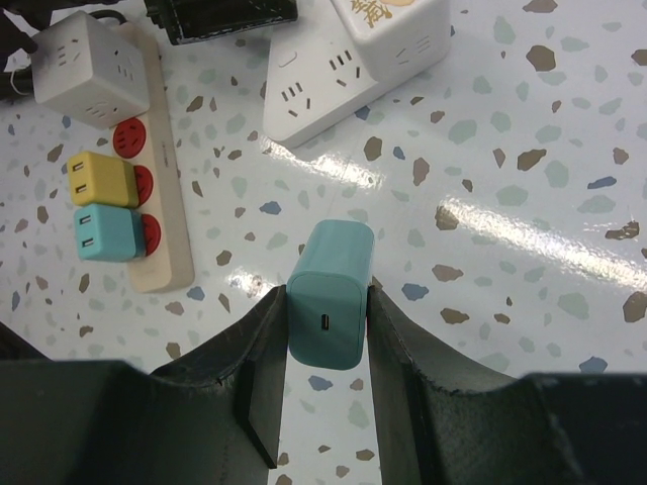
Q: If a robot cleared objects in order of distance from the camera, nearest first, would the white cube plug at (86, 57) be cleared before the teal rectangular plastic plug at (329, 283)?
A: No
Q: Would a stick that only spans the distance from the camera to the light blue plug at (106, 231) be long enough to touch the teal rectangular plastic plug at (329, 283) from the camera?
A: Yes
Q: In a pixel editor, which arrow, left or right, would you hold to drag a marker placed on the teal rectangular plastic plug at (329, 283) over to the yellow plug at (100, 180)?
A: Left
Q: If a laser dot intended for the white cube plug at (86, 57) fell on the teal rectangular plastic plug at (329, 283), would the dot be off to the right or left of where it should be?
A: Right
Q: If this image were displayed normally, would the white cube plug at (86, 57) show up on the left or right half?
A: Left
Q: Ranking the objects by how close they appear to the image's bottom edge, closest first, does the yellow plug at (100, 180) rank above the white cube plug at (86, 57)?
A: Yes
